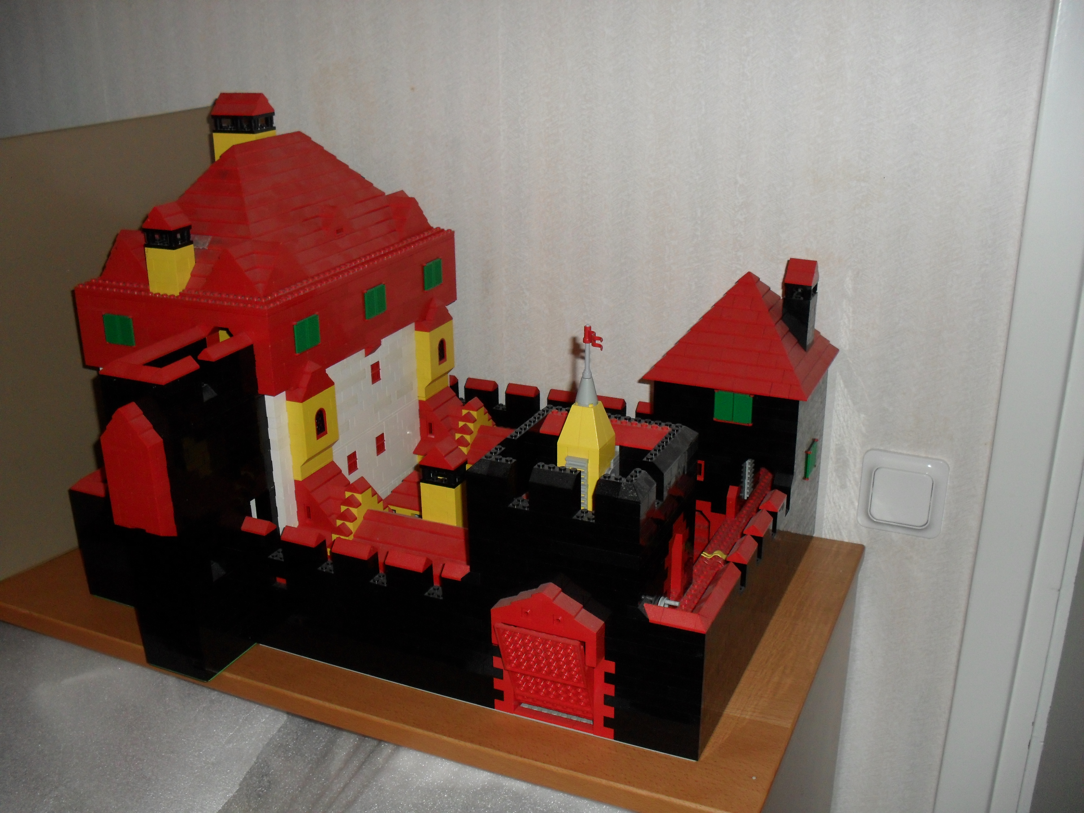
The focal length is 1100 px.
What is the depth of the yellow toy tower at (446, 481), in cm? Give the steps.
Edge pixels: (447, 437), (447, 524)
Physical size ≈ 7.0 cm
Size in the image = 524 - 437 = 87 px
Depth = focal length * physical size / size in the image = 1100 * 7.0 / 87 = 88.5 cm
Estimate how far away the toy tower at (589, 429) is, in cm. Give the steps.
Edge pixels: (587, 325), (587, 510)
Physical size ≈ 13.3 cm
Size in the image = 510 - 325 = 185 px
Depth = focal length * physical size / size in the image = 1100 * 13.3 / 185 = 79.1 cm
